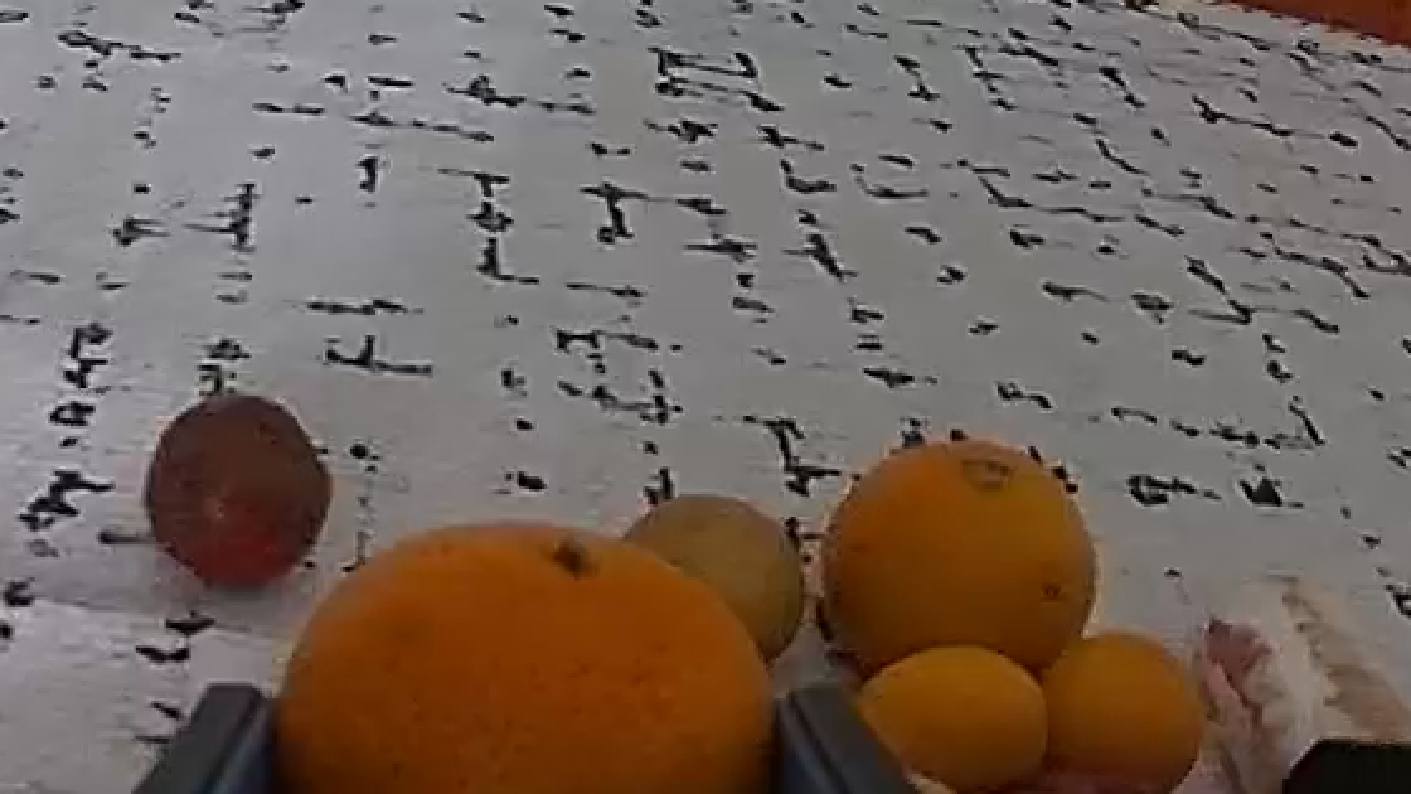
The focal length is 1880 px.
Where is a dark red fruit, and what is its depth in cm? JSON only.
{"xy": [235, 487], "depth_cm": 23.6}
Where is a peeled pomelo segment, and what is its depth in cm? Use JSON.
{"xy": [1301, 676], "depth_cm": 24.5}
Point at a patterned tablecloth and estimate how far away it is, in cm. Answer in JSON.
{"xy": [457, 167], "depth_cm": 36.2}
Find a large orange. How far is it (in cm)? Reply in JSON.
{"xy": [525, 739], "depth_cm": 13.5}
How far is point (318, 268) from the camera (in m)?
0.317
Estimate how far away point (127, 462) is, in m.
0.258
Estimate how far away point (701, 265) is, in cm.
34.4
